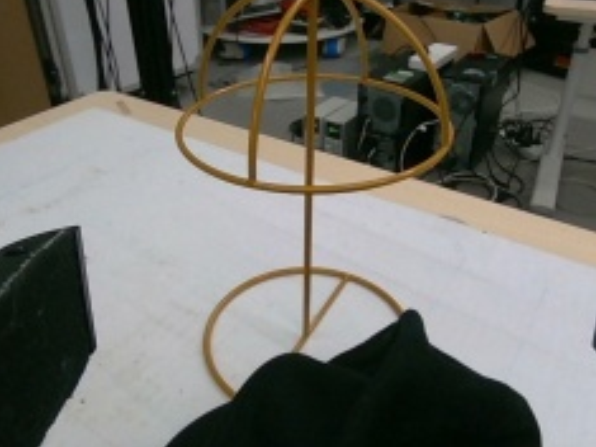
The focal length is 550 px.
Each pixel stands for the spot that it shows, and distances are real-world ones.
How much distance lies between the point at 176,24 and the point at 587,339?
2502 millimetres

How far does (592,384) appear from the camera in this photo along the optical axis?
38.8 centimetres

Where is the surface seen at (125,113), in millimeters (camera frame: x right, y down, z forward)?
(-268, -171, 848)

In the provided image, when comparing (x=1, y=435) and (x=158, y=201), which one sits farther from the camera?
(x=158, y=201)

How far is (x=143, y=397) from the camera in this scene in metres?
0.379

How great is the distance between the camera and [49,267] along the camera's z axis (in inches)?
3.14

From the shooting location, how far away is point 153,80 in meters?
1.661

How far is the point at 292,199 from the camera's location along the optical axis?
597 mm

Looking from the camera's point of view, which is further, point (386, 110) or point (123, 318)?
point (386, 110)

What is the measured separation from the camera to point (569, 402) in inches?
14.79

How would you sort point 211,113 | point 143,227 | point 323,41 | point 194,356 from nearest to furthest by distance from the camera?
point 194,356
point 143,227
point 211,113
point 323,41

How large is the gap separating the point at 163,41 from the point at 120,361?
138.2 centimetres

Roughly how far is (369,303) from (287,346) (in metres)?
0.081

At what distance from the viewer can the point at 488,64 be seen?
192.1 cm

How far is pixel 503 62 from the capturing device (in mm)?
1935

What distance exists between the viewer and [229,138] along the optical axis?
736 mm

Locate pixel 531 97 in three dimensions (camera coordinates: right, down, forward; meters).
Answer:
(1.089, -0.588, 2.605)

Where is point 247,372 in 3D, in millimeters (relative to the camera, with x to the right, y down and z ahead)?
(-37, 107, 396)

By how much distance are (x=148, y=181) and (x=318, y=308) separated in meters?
0.288

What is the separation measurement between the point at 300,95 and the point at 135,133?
1996 mm

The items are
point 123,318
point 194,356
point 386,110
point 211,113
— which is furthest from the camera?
point 211,113

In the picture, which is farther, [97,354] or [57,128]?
[57,128]

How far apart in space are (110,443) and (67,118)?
0.576 m
